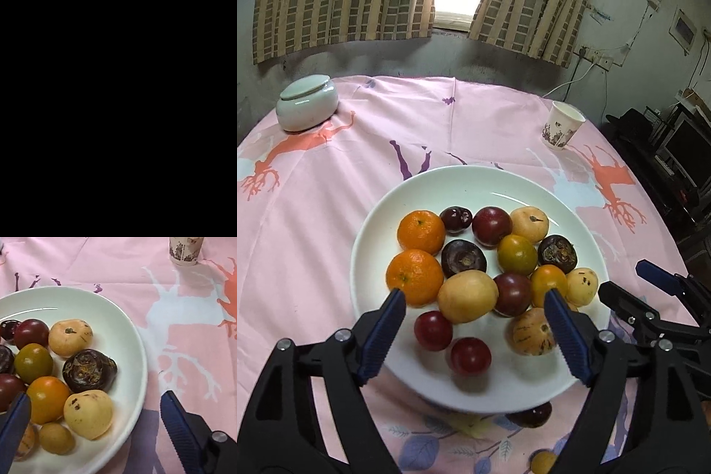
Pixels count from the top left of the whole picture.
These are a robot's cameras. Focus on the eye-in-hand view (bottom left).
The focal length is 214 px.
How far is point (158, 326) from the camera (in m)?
0.246
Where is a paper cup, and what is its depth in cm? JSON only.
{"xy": [186, 240], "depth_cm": 29.6}
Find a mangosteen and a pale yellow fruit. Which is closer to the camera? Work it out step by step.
Mangosteen: pixel (89, 371), depth ≈ 18.3 cm
Pale yellow fruit: pixel (88, 414), depth ≈ 14.6 cm
Comparison: 14.6 < 18.3
Closer to the camera: pale yellow fruit
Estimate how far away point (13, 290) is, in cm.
35.0
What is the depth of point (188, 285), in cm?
28.9
